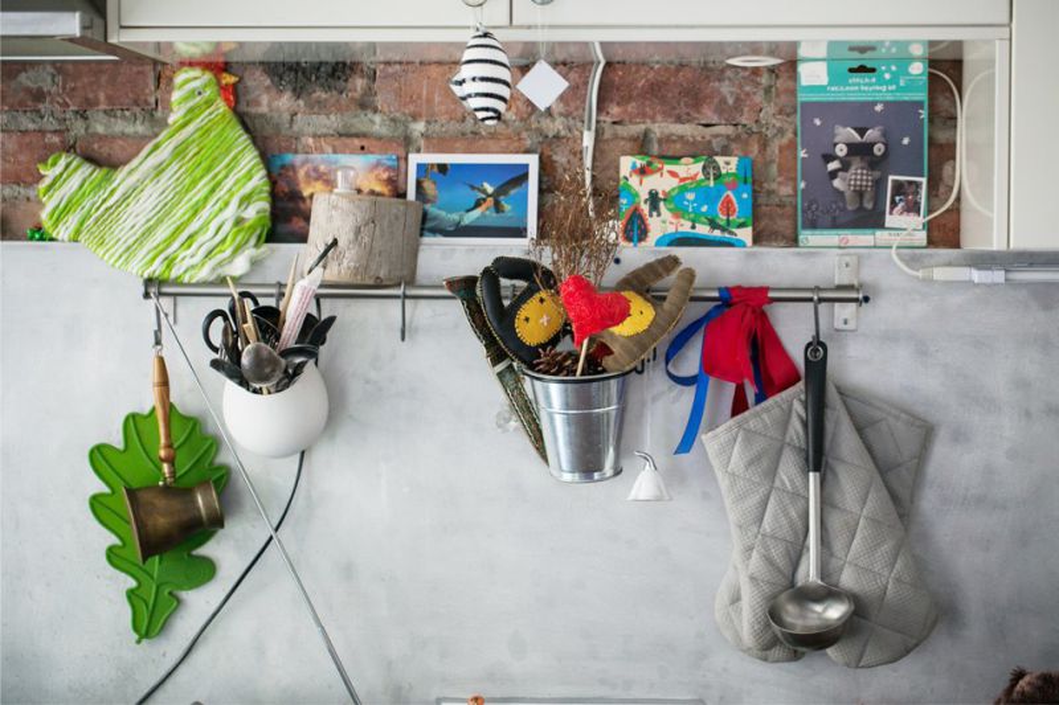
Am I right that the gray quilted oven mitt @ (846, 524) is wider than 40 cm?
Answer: No.
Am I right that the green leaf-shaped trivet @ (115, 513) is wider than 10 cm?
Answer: Yes.
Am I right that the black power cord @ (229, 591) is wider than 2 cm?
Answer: No.
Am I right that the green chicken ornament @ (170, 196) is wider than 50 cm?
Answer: No.
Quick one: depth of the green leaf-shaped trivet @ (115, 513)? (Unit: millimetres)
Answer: The distance between the lens and the green leaf-shaped trivet @ (115, 513) is 1495 mm.
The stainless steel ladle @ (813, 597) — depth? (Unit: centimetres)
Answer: The z-distance from the camera to the stainless steel ladle @ (813, 597) is 141 cm.
